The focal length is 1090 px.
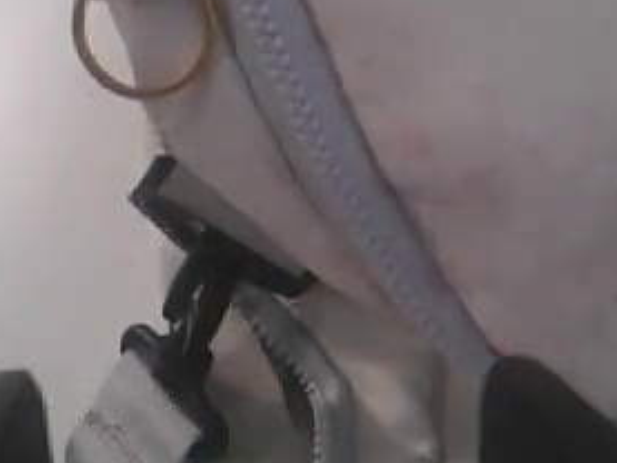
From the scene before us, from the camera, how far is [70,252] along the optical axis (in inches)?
14.67

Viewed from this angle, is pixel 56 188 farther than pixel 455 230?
Yes

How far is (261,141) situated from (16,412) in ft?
0.343

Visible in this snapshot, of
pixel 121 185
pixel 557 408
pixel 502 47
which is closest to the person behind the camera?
pixel 557 408

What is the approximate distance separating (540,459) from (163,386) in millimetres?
180

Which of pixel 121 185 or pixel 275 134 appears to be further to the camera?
pixel 121 185

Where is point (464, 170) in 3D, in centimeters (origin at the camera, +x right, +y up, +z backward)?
(2.8, 1.1, -19.7)

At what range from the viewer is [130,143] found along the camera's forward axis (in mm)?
384

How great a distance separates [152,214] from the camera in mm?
239

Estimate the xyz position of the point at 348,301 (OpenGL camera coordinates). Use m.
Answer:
(0.009, -0.016, -0.257)

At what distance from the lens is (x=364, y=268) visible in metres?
0.211

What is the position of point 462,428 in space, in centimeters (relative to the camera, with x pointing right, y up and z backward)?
(3.4, -4.3, -24.8)

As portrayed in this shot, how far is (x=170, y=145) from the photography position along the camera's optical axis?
0.214 m

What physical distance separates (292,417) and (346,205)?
7.5 cm

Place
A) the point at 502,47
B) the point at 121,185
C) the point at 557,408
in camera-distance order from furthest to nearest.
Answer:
the point at 121,185
the point at 502,47
the point at 557,408

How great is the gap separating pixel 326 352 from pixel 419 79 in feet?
0.277

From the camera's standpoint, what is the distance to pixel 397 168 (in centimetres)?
19.9

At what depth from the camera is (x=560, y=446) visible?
9.8 cm

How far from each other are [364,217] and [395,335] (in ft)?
0.201

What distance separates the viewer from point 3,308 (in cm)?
37.3

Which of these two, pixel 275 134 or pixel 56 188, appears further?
pixel 56 188

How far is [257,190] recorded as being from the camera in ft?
0.688

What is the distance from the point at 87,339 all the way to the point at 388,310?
16.7 cm
